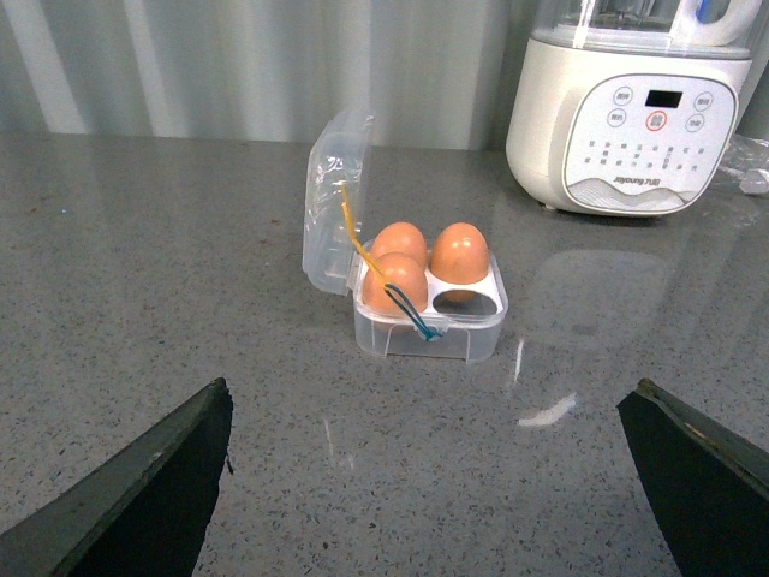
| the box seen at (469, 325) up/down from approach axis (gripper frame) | down by 3.6 inches |
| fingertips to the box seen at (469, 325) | 7.6 inches |
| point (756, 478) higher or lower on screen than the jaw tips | lower |
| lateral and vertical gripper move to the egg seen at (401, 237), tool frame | right by 0.1 inches; down by 2.4 inches |
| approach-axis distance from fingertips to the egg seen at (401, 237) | 9.0 inches |
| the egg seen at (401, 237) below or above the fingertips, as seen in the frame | above |
